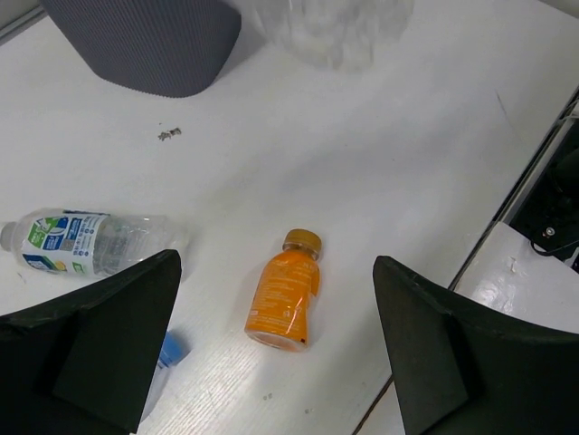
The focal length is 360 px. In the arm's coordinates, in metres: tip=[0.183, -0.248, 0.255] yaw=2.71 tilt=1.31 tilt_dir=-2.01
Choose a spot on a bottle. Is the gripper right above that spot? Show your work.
Bottle: pixel (288, 287)
Going straight down, the gripper lands at: (279, 324)
Error right in the picture ≈ 0.008 m
Error up in the picture ≈ 0.033 m
Picture right, in the arm's axes = (cos(yaw), sin(yaw)) = (cos(2.71), sin(2.71)) = (-0.908, 0.418)
Picture up, in the arm's axes = (-sin(yaw), cos(yaw)) = (-0.418, -0.908)
Move = error right · picture right + error up · picture up = 0.008 · (-0.908, 0.418) + 0.033 · (-0.418, -0.908) = (-0.021, -0.027) m
Target = tip + move = (0.183, -0.248) + (-0.021, -0.027) = (0.162, -0.275) m
Distance to move = √((-0.021)² + (-0.027)²) = 0.034 m
Lined up (within 0.02 m)? 0.034 ≥ 0.02, so no
